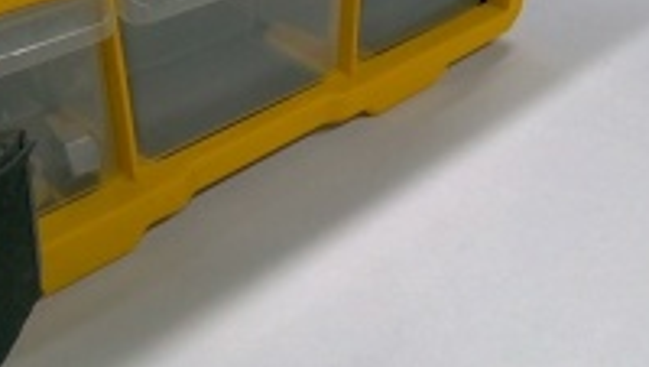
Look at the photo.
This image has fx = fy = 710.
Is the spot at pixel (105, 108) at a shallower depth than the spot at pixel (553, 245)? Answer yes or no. Yes.
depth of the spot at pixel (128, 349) 9.5 inches.
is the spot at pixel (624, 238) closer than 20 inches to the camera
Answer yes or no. Yes.
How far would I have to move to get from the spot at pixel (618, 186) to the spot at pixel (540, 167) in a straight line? 1.3 inches.
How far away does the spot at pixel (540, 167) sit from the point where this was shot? 12.9 inches.
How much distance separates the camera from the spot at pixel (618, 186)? 12.6 inches.
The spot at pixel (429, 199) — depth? 12.1 inches.
